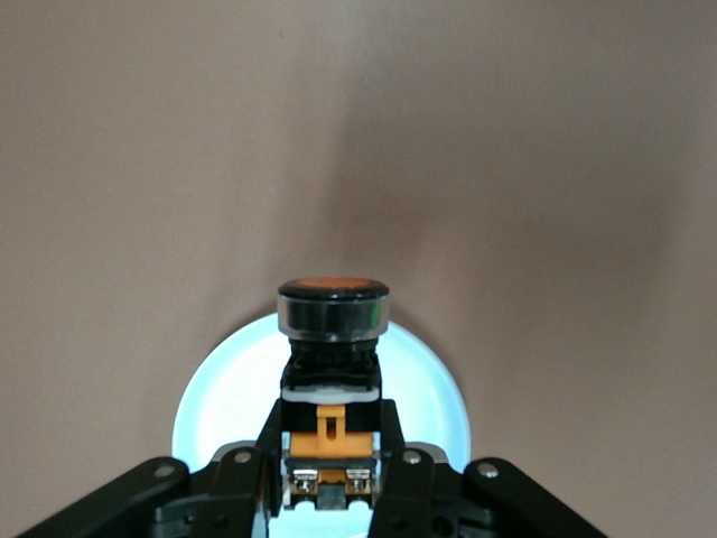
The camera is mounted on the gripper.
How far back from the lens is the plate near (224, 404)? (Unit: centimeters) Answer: 27.6 cm
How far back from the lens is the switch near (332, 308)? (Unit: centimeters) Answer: 13.0 cm
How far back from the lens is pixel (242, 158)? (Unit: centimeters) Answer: 27.0 cm
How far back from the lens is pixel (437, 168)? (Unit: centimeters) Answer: 27.5 cm
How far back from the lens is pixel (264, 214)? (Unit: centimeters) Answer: 27.4 cm
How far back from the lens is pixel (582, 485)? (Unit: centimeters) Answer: 29.9 cm
